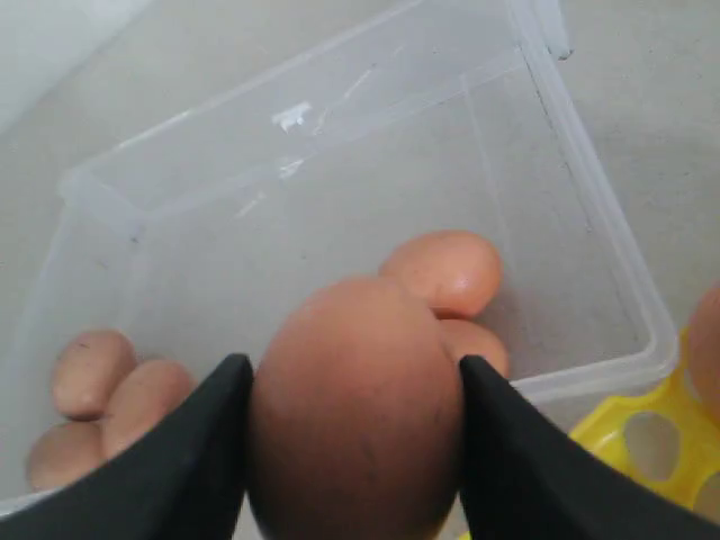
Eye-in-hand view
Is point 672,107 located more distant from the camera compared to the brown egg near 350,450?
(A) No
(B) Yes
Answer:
(B)
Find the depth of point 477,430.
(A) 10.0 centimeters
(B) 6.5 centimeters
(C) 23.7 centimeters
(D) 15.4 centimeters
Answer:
(A)
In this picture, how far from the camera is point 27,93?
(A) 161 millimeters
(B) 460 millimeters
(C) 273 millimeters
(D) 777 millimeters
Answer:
(D)
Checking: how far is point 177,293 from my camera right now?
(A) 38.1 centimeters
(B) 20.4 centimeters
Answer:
(A)
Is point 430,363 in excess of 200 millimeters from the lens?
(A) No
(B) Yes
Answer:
(A)
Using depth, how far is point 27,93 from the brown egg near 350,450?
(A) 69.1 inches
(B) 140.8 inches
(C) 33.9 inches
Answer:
(C)
